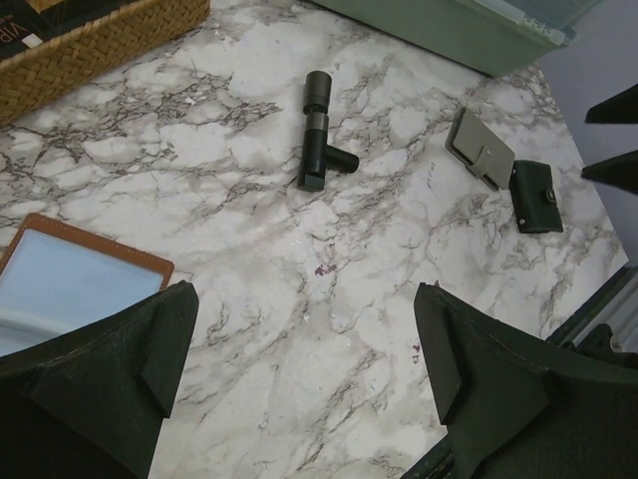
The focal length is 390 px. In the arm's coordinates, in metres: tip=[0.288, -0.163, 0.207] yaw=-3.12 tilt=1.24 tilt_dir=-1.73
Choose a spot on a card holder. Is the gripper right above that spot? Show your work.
Card holder: at (100, 250)
Going straight down, the gripper lands at: (200, 336)
Offset right in the image ≈ -0.080 m
Offset up in the image ≈ 0.056 m
Image right, in the arm's axes = (cos(yaw), sin(yaw)) = (cos(-3.12), sin(-3.12)) = (-1.000, -0.022)
Image up, in the arm's axes = (-sin(yaw), cos(yaw)) = (0.022, -1.000)
Move = offset right × image right + offset up × image up = -0.080 × (-1.000, -0.022) + 0.056 × (0.022, -1.000) = (0.081, -0.054) m
New position = tip + move = (0.288, -0.163) + (0.081, -0.054) = (0.369, -0.217) m
Distance to move = √(0.081² + (-0.054)²) = 0.097 m
Lined up (within 0.02 m)? 0.097 ≥ 0.02, so no
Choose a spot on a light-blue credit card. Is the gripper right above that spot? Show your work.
Light-blue credit card: at (69, 284)
Going straight down, the gripper lands at: (200, 336)
Offset right in the image ≈ -0.094 m
Offset up in the image ≈ 0.029 m
Image right, in the arm's axes = (cos(yaw), sin(yaw)) = (cos(-3.12), sin(-3.12)) = (-1.000, -0.022)
Image up, in the arm's axes = (-sin(yaw), cos(yaw)) = (0.022, -1.000)
Move = offset right × image right + offset up × image up = -0.094 × (-1.000, -0.022) + 0.029 × (0.022, -1.000) = (0.095, -0.027) m
New position = tip + move = (0.288, -0.163) + (0.095, -0.027) = (0.383, -0.190) m
Distance to move = √(0.095² + (-0.027)²) = 0.099 m
Lined up (within 0.02 m)? 0.099 ≥ 0.02, so no
